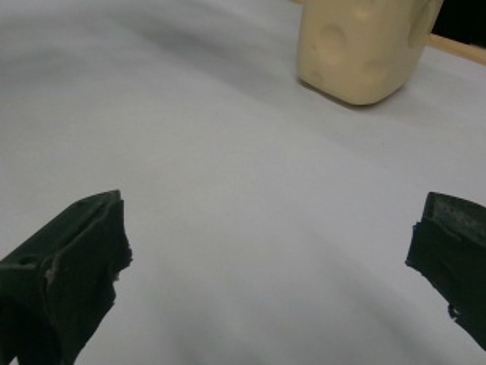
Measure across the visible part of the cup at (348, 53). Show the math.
Actual size ≈ 9.7 cm
Edge pixels: (297, 53), (421, 53)
Size in pixels = 421 − 297 = 124 px
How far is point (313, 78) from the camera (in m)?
0.290
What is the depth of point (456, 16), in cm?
146.4
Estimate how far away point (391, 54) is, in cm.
24.7
